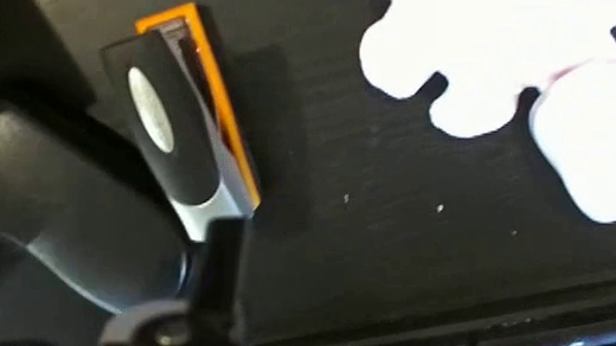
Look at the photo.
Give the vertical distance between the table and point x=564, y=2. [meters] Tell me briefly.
Point x=564, y=2 is 0.020m above the table.
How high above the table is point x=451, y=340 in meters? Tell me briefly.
Measured up from the table, point x=451, y=340 is at 0.022m.
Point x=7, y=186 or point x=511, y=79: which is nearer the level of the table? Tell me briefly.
Of point x=7, y=186 and point x=511, y=79, point x=511, y=79 is lower.
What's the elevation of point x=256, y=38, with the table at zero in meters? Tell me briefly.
Measured up from the table, point x=256, y=38 is at 0.000m.
